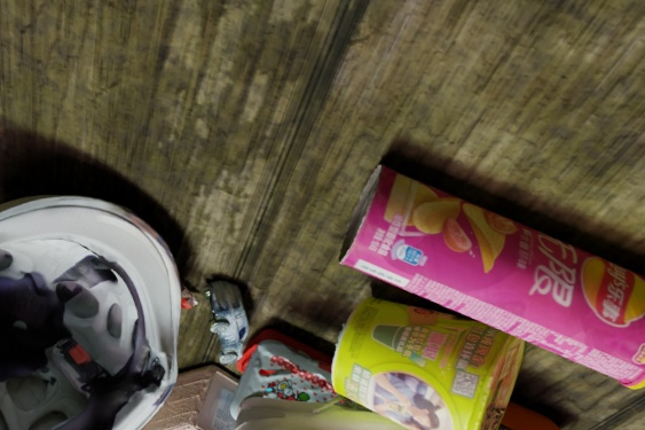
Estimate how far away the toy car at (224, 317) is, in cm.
91.5
